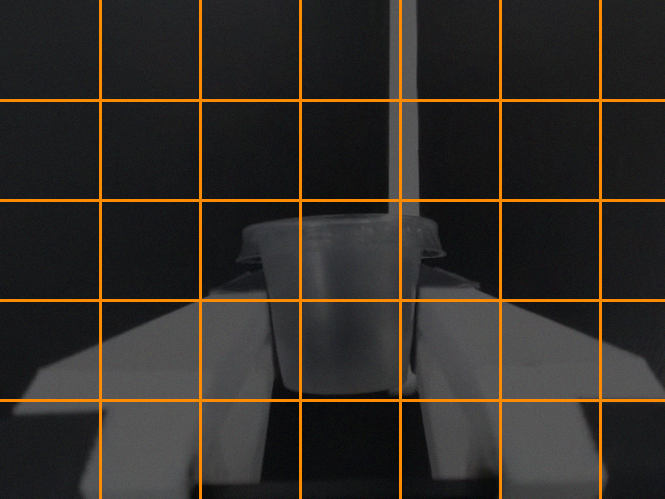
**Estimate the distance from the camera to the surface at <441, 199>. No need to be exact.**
That's 20 centimeters.

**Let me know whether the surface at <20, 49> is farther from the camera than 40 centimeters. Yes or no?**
No

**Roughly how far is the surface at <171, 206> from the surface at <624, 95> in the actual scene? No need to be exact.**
Looks like 15 centimeters.

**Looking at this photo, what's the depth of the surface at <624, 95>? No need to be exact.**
Estimated at 21 centimeters.

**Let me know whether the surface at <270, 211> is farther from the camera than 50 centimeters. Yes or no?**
No

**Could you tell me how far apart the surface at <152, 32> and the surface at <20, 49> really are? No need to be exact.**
Around 4 centimeters, point to point.

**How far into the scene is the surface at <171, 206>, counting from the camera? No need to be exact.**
I'd estimate 20 centimeters.

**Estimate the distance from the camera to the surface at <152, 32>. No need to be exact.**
23 centimeters.

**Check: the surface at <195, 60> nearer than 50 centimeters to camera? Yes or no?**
Yes

